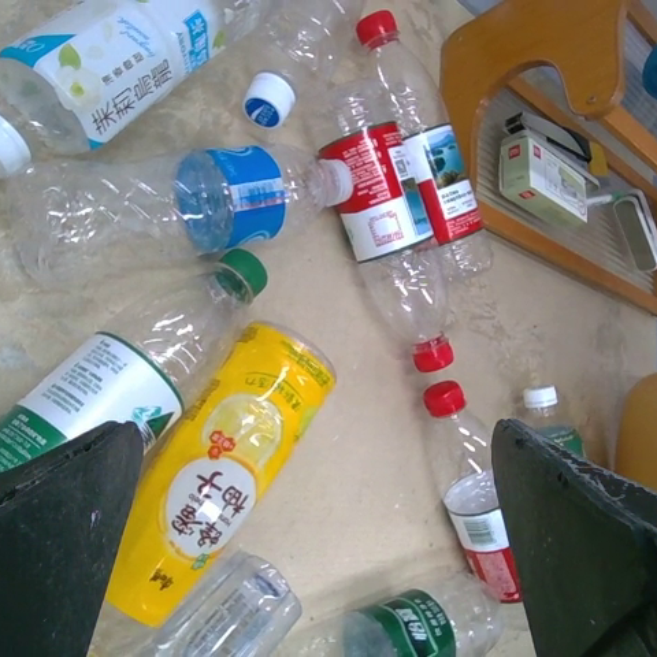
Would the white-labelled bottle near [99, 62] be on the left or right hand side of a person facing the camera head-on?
Right.

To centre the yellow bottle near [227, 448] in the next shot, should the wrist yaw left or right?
Left.

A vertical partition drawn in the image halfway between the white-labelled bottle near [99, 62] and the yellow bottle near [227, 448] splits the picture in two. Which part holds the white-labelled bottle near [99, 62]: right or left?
Left.

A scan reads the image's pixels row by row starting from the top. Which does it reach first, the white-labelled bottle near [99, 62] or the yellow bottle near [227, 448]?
The white-labelled bottle.

